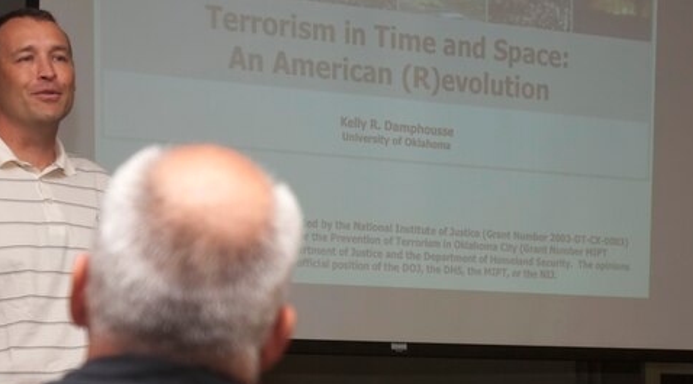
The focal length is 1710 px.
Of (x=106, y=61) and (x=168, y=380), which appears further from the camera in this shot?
(x=106, y=61)

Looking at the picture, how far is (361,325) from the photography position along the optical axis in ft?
17.0

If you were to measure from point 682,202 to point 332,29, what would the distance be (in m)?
1.38

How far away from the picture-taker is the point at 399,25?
5358 mm

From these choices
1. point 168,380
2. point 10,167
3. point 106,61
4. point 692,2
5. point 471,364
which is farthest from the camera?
point 471,364

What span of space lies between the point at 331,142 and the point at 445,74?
0.46m

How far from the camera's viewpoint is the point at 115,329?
139 centimetres

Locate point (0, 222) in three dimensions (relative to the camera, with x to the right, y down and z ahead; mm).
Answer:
(-693, 63, 3514)

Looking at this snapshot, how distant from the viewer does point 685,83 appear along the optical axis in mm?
5801

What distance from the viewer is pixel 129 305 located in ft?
4.51

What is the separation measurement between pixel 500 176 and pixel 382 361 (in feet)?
12.6

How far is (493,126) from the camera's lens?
5.45 m

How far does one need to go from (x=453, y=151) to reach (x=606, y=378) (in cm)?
303

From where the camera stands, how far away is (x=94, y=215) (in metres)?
3.64

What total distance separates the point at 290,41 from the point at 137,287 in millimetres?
3834

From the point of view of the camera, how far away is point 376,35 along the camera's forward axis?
5.32m

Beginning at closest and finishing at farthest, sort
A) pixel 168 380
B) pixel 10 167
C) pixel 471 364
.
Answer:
1. pixel 168 380
2. pixel 10 167
3. pixel 471 364

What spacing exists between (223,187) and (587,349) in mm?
4232

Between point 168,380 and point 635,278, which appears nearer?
point 168,380

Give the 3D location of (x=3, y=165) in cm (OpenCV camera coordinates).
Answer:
(-70, -5, 358)

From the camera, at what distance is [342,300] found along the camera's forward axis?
5154 mm

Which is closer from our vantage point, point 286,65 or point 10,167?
point 10,167

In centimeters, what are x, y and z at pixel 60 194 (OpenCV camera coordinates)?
(-59, 1, 359)
